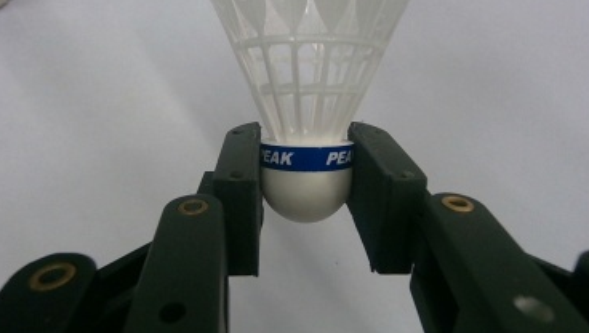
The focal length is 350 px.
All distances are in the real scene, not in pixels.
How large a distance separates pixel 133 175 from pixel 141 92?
0.046m

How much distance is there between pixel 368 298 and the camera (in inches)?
6.78

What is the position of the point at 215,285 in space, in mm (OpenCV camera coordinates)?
(-13, 19, 55)

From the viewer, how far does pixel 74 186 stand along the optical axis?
178mm

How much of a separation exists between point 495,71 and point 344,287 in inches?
5.43

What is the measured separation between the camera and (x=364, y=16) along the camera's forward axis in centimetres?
8.4

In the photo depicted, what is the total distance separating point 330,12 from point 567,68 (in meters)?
0.172

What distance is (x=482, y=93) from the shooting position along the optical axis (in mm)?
186

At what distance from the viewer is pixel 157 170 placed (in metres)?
0.180

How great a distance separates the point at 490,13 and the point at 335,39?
0.154 metres

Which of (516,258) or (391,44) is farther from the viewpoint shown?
(391,44)

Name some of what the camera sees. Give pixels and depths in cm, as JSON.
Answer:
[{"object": "white plastic shuttlecock", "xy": [309, 64], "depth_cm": 8.7}]

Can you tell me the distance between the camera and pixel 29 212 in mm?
176

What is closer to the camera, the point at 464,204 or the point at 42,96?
the point at 464,204

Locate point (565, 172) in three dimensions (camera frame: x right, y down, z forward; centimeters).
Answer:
(13.7, 0.3, 18.1)

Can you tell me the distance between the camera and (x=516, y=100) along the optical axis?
7.30 inches

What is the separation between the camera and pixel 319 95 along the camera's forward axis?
0.090 meters

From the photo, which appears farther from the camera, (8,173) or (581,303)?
(8,173)
